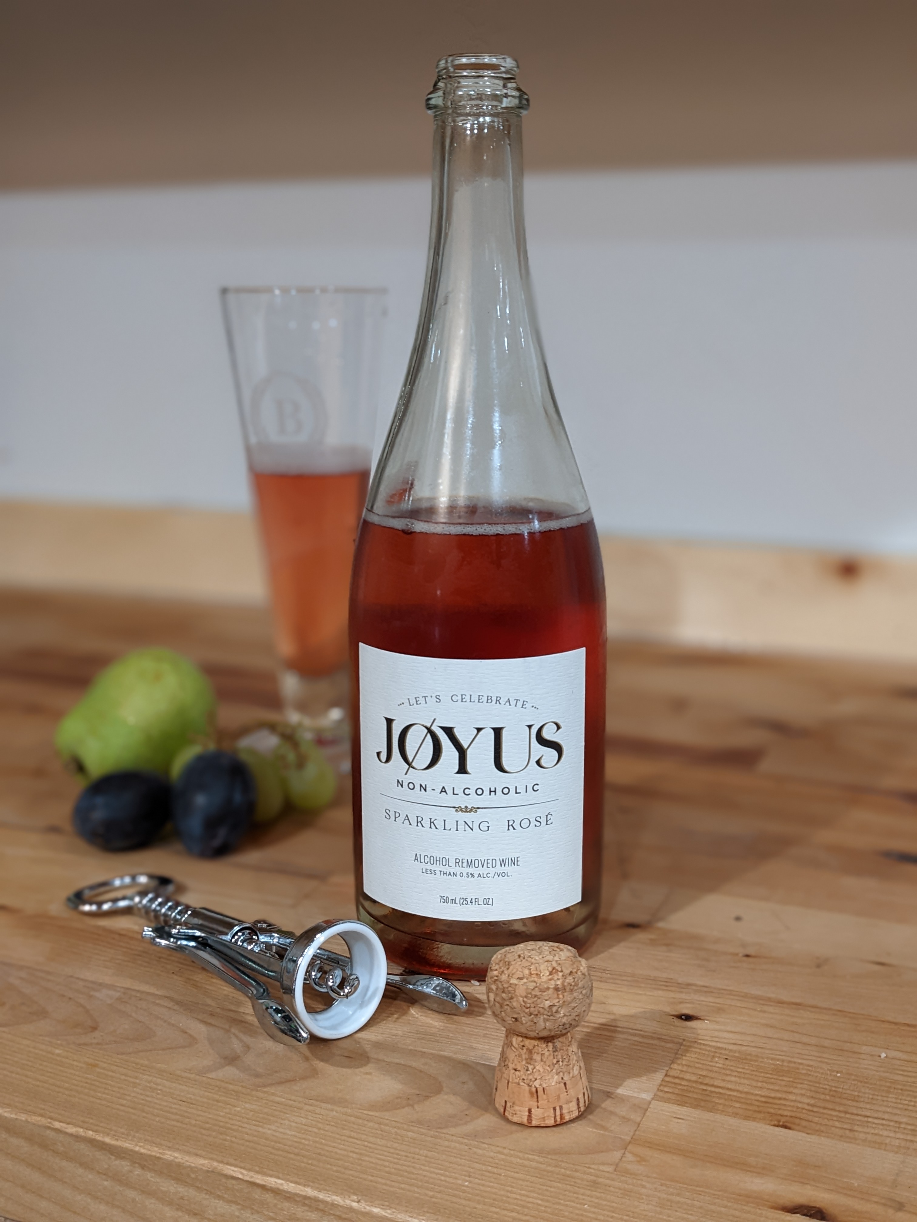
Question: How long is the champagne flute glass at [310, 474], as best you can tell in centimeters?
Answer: 19.0 centimeters

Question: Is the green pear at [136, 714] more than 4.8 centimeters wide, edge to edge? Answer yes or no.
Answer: Yes

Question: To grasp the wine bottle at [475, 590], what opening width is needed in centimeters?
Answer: 7.6 centimeters

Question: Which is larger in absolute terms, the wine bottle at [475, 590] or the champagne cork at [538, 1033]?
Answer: The wine bottle

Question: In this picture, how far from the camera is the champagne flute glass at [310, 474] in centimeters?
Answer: 75.7 centimeters

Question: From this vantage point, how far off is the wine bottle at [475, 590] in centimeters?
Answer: 58.0 centimeters

